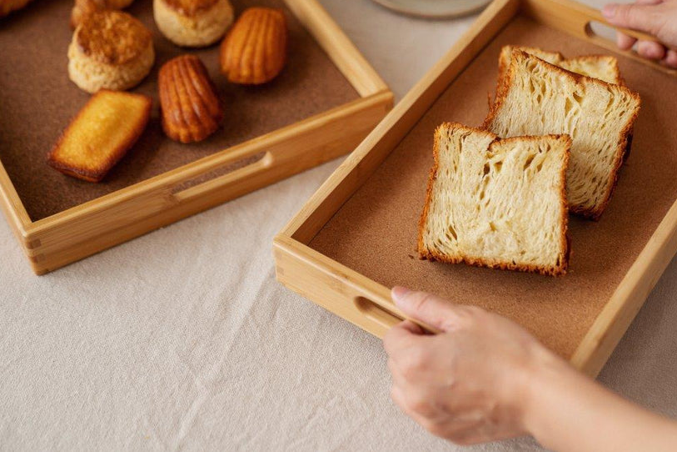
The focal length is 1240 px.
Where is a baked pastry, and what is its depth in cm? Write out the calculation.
Position in the image: (571, 118)
Edge pixels: (510, 63), (617, 170)
Apparent size = √((617 - 510)² + (170 - 63)²) = 151 px
True size ≈ 11.8 cm
Distance = focal length × true size / apparent size = 1240 × 11.8 / 151 = 96.9 cm
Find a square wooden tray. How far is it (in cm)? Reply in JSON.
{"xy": [603, 253], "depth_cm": 92.9}
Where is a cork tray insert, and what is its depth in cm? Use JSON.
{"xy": [592, 243], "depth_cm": 93.6}
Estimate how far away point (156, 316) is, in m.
0.960
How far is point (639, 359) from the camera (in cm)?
94.0
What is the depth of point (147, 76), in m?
1.084
